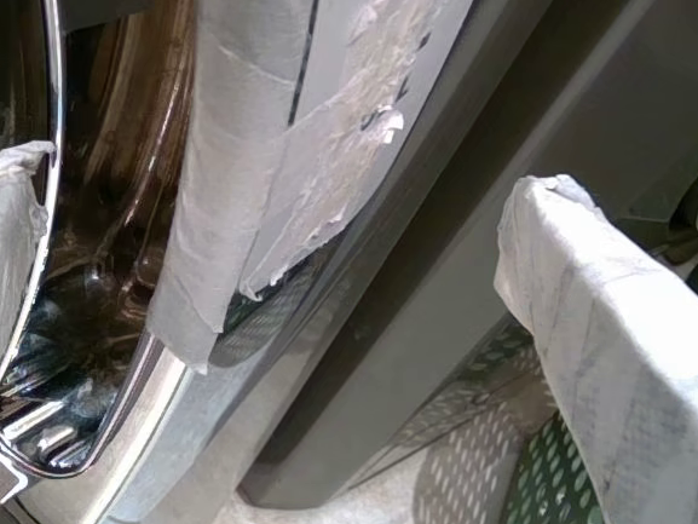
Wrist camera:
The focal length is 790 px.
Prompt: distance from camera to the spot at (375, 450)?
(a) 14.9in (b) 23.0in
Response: b

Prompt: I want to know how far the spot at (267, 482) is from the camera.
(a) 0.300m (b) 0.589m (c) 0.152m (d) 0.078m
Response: b

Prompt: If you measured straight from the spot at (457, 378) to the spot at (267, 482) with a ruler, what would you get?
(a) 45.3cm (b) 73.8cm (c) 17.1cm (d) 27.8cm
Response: c

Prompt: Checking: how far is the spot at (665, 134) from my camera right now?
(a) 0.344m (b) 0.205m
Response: a

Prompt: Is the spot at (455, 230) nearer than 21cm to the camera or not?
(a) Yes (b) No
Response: b

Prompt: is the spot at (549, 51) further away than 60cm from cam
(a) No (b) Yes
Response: a

